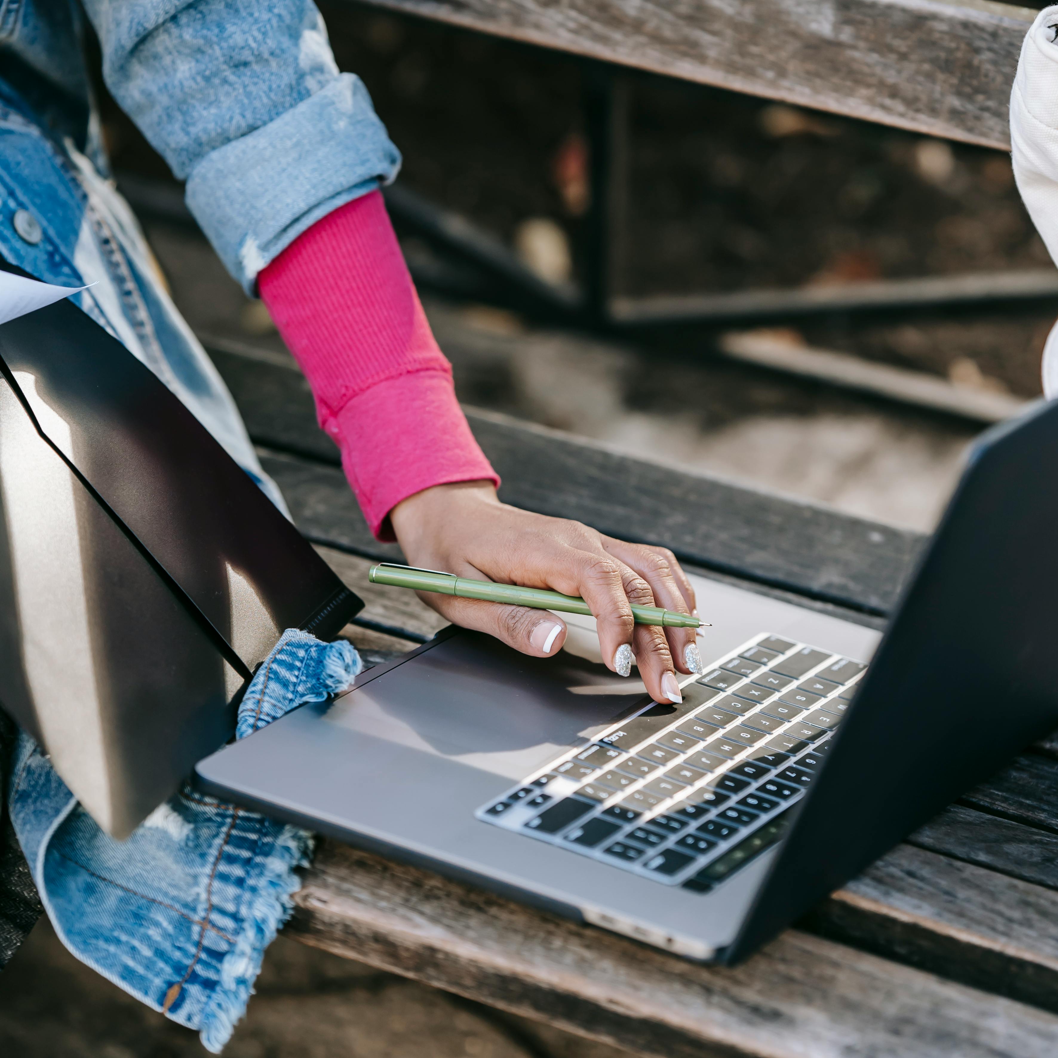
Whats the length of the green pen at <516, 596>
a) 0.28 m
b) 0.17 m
b)
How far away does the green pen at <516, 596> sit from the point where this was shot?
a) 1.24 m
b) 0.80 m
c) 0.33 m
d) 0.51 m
a)
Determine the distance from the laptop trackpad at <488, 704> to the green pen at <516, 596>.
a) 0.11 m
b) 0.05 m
b)
